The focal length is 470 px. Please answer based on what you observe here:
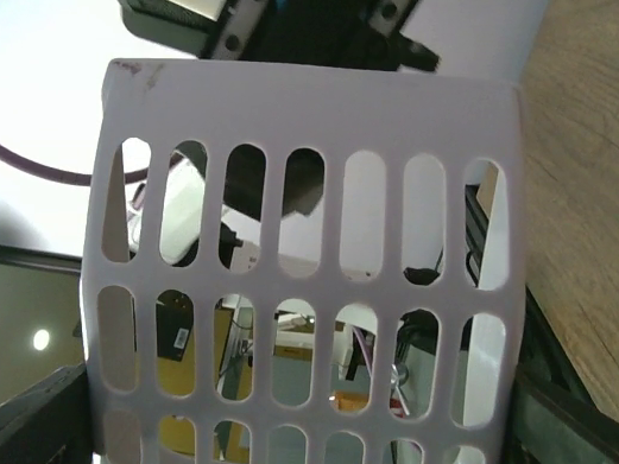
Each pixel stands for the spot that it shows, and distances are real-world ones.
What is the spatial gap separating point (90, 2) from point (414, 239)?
2.162 ft

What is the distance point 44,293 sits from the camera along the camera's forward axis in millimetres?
3064

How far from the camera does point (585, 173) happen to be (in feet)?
1.54

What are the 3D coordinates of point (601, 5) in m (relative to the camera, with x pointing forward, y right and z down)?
(0.482, 0.298, -0.232)

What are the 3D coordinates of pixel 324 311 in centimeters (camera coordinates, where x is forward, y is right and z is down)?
(8.5, 0.3, 1.4)

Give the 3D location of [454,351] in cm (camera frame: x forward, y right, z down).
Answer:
(8.5, 2.6, 2.2)

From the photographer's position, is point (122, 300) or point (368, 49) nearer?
point (122, 300)

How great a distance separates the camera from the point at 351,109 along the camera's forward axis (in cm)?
8.9

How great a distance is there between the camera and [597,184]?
44.9 cm

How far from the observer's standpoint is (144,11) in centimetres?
23.6

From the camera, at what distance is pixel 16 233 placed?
0.90 metres

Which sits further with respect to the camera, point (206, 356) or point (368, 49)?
point (368, 49)

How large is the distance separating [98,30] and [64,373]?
72.0cm

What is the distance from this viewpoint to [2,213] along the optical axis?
875mm

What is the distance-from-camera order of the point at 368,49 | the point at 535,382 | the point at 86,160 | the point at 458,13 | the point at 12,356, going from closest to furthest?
1. the point at 535,382
2. the point at 368,49
3. the point at 458,13
4. the point at 86,160
5. the point at 12,356

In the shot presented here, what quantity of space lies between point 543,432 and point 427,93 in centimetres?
6.3

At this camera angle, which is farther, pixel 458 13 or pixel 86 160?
pixel 86 160

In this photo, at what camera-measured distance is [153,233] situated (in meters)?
0.09

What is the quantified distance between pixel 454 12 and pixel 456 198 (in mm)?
678

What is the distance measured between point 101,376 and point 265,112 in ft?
0.20

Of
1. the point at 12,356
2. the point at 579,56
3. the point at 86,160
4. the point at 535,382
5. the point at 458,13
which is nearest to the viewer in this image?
the point at 535,382

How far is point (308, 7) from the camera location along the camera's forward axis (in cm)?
16.7
